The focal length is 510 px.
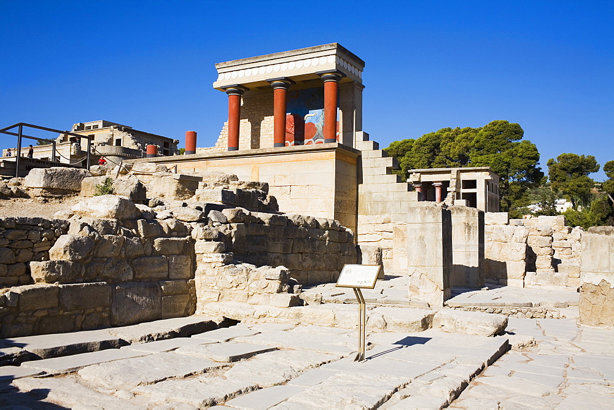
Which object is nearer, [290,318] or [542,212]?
[290,318]

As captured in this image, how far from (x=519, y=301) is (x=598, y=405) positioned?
17.8 ft

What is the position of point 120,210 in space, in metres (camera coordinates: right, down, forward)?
(-2.49, 0.07, 6.86)

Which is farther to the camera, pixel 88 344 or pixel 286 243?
pixel 286 243

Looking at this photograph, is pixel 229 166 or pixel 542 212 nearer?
pixel 229 166

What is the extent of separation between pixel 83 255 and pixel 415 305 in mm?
5061

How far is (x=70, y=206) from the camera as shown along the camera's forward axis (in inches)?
330

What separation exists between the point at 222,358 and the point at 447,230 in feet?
18.1

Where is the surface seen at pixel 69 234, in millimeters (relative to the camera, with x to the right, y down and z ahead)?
(-2826, 354, 6113)

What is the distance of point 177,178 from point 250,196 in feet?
5.02

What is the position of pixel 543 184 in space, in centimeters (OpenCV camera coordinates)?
(1989, -173, 4325)

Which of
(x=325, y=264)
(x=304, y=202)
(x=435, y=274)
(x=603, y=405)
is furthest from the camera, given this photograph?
(x=304, y=202)

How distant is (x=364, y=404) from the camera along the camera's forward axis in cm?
349

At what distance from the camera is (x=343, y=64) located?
16.4 m

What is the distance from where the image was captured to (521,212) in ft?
131

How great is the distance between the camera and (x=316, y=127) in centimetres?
1762

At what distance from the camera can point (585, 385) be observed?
4.27 m

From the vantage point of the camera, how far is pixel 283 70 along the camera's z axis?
666 inches

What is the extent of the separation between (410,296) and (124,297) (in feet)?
15.5

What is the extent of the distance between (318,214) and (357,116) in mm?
4460

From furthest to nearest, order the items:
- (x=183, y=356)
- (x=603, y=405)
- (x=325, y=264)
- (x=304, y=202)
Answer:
(x=304, y=202) → (x=325, y=264) → (x=183, y=356) → (x=603, y=405)

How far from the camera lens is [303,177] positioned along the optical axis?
578 inches

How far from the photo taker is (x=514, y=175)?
42.0m
